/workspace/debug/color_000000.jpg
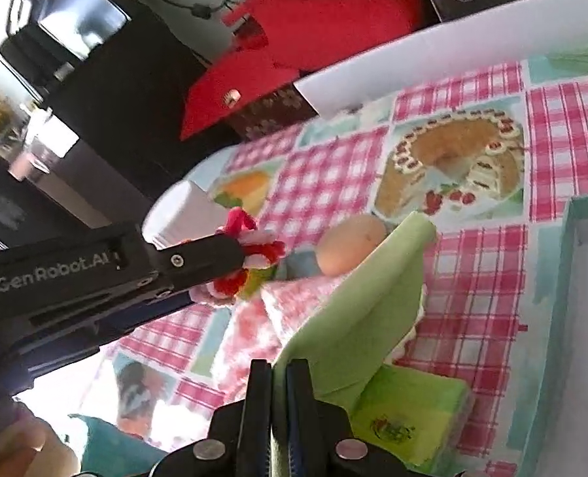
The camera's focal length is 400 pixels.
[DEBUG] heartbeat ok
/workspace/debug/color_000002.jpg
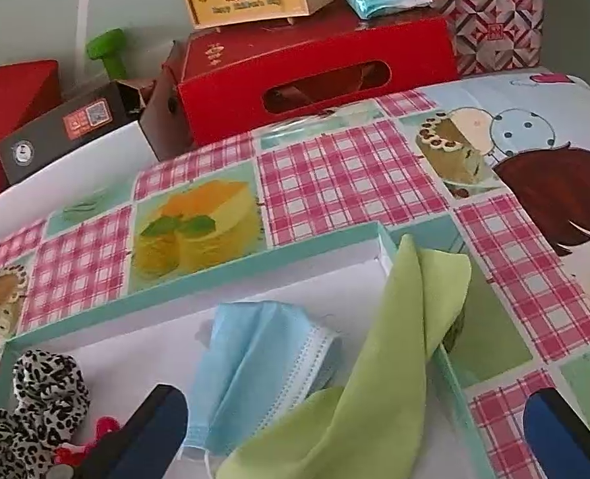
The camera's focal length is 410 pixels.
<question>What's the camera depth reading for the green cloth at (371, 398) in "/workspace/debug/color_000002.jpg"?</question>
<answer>6.3in</answer>
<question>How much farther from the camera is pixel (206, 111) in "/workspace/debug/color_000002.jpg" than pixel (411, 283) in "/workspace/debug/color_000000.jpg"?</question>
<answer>11.8in</answer>
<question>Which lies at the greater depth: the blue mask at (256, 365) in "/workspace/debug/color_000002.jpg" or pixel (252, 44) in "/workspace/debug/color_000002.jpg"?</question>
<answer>pixel (252, 44) in "/workspace/debug/color_000002.jpg"</answer>
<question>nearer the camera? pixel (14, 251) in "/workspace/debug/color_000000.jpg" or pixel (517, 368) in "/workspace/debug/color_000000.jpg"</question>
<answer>pixel (14, 251) in "/workspace/debug/color_000000.jpg"</answer>
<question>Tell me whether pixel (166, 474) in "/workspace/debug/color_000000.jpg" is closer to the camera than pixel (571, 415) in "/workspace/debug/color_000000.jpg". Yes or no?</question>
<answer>yes</answer>
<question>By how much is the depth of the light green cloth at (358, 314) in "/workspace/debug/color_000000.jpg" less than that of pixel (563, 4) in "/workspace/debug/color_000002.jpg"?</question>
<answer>18.3in</answer>
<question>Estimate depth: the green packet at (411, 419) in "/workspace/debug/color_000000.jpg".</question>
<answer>5.7in</answer>
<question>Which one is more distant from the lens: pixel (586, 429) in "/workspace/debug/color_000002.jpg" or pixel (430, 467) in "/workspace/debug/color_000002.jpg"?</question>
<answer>pixel (430, 467) in "/workspace/debug/color_000002.jpg"</answer>
